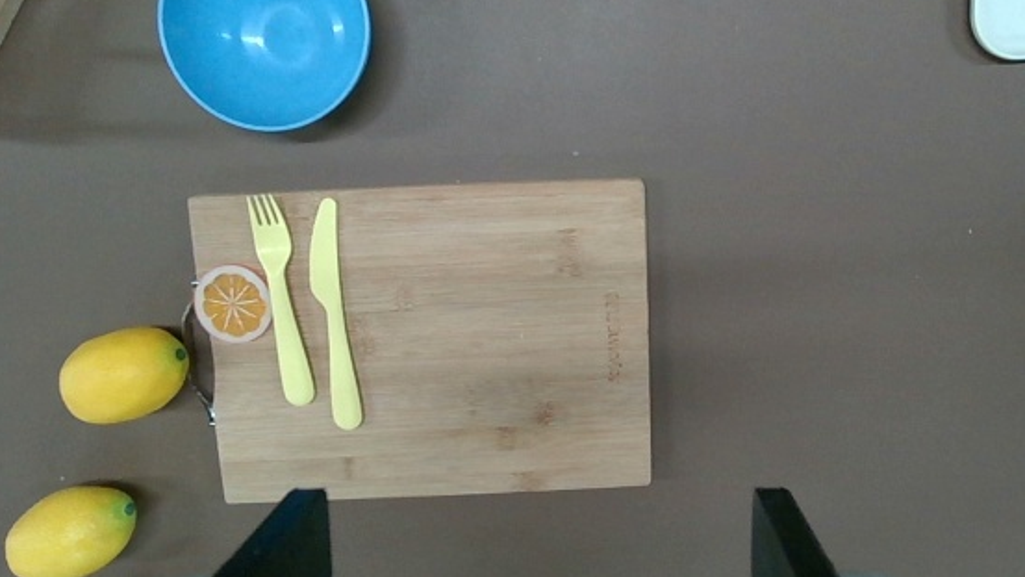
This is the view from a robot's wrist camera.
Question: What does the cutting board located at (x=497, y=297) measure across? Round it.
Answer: My estimate is 32 cm.

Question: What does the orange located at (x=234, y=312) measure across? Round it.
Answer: My estimate is 5 cm.

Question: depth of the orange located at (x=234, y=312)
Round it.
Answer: 52 cm, roughly.

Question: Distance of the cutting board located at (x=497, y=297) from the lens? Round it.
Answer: 53 cm.

